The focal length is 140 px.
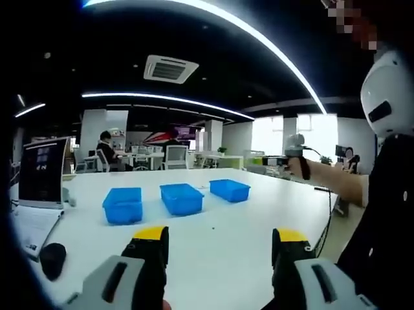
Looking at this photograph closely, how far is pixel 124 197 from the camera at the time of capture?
1.322 feet

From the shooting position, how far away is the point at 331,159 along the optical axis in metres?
2.417

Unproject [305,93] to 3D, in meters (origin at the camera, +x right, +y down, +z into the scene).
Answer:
(2.340, -1.943, 2.652)

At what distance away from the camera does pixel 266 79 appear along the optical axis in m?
2.398

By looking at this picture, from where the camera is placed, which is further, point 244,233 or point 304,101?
point 304,101

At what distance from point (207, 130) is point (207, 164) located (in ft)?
4.659

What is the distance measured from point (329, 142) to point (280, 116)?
2.049m

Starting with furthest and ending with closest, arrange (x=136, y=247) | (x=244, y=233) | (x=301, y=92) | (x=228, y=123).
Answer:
(x=228, y=123) → (x=301, y=92) → (x=244, y=233) → (x=136, y=247)

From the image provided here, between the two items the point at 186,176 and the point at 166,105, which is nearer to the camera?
the point at 186,176

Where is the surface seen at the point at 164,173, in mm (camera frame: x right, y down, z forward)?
(-397, 50, 969)

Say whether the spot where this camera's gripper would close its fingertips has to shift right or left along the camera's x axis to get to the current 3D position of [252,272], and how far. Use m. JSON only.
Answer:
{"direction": "right", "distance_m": 0.064}

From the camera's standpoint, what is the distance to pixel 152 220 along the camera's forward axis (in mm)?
333

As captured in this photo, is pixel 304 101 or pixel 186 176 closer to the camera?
pixel 186 176

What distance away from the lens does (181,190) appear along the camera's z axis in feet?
1.758

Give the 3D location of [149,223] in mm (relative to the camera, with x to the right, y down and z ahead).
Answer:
(-181, 151, 310)

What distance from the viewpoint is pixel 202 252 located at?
23.4 centimetres

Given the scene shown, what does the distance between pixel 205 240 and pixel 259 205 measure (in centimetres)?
29.9

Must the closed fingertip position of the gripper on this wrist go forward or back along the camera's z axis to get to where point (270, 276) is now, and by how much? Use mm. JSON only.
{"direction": "forward", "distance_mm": 41}

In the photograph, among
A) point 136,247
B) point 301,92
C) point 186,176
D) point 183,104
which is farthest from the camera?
point 183,104

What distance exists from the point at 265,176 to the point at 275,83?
8.591 ft

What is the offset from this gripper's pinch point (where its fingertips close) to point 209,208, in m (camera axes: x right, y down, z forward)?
(-0.024, 0.092, 0.330)

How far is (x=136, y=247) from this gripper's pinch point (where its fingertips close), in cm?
7.6

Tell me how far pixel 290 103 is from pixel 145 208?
4.342 m

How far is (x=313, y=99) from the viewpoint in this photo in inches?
100.25

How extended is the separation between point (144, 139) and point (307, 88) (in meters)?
5.446

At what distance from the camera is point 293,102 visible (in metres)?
3.255

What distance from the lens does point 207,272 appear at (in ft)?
0.594
